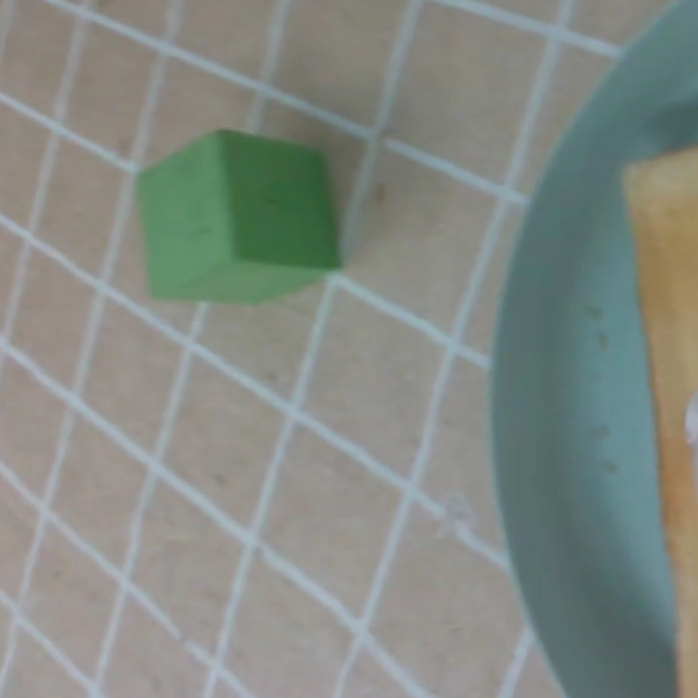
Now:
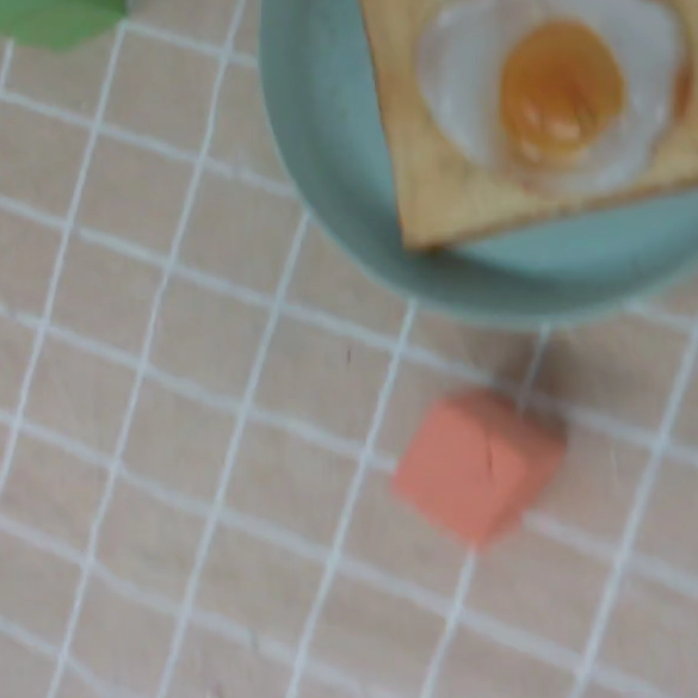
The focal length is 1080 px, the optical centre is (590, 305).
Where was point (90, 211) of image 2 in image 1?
[275, 526]
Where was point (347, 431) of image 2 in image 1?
out of view
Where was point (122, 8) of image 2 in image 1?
[331, 258]
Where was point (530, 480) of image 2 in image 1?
out of view
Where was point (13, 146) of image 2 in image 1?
[202, 418]
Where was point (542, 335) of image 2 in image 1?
out of view
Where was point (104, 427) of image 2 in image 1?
out of view
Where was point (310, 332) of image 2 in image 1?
out of view
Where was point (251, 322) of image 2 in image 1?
out of view
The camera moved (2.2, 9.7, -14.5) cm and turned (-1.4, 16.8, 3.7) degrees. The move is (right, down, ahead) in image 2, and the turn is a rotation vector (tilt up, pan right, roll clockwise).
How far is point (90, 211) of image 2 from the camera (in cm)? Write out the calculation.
In image 1: (275, 526)
Lens distortion: small
Without the rotation = (275, 526) rotated by (1.4, -16.8, -3.7) degrees = (-92, 562)
Shift in y = 562 - 211 = 351 px
Pixels from centre = 562 - 305 = 257 px
Depth = (focal length * move down - pixels from centre * move ahead) / shift = (1080 * 9.7 - 257 * (-14.5)) / 351 = (10476 - (-3726.5)) / 351 = 14202.5 / 351 = 40.5 cm
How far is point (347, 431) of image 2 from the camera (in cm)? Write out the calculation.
In image 1: out of view, so can't triangulate
Depth: about 37.6 cm
